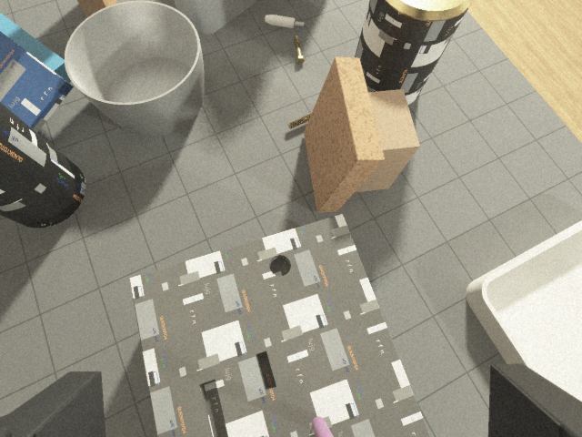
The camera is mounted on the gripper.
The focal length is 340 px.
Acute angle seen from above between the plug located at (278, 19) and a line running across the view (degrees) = 11
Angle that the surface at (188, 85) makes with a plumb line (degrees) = 3
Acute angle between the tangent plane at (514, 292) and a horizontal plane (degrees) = 0
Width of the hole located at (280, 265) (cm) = 1.4
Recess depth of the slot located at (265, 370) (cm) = 1.0
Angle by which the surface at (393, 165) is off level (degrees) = 90
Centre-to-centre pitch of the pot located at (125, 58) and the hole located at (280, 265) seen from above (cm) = 22.3
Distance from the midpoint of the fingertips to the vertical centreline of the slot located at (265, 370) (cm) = 1.3
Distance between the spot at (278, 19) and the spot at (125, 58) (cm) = 16.4
